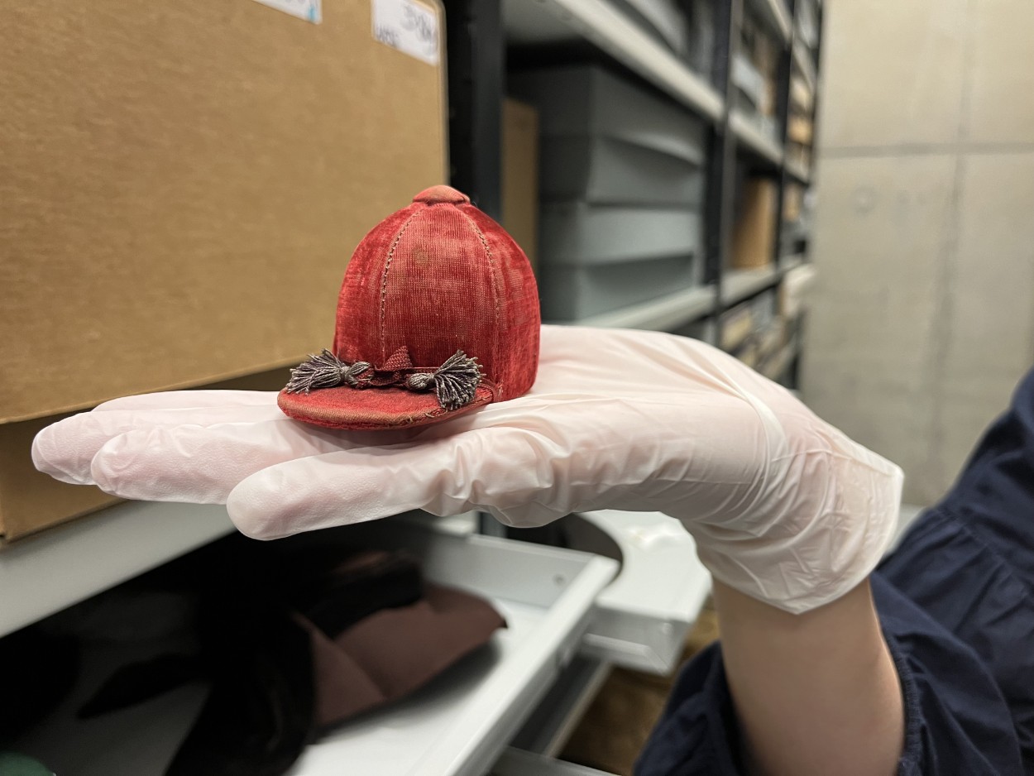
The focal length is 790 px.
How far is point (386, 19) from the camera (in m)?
0.250
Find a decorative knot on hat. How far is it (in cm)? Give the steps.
Pixel: (392, 375)
Endpoints: (290, 372), (479, 379)
Apparent span = sqrt((479 - 290)^2 + (379 - 372)^2) = 189 px
Actual span ≈ 4.5 cm
Depth = focal length * actual span / apparent span = 790 * 4.5 / 189 = 18.8 cm
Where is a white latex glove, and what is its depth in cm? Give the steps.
Pixel: (529, 462)
Endpoints: (40, 438), (896, 475)
Apparent span = sqrt((896 - 40)^2 + (475 - 438)^2) = 857 px
Actual span ≈ 21.1 cm
Depth = focal length * actual span / apparent span = 790 * 21.1 / 857 = 19.5 cm
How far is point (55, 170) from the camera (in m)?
0.175
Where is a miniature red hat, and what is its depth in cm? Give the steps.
Pixel: (424, 323)
Endpoints: (323, 424), (509, 236)
Apparent span = sqrt((509 - 323)^2 + (424 - 236)^2) = 264 px
Actual span ≈ 6.6 cm
Depth = focal length * actual span / apparent span = 790 * 6.6 / 264 = 19.8 cm
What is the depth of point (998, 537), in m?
0.283
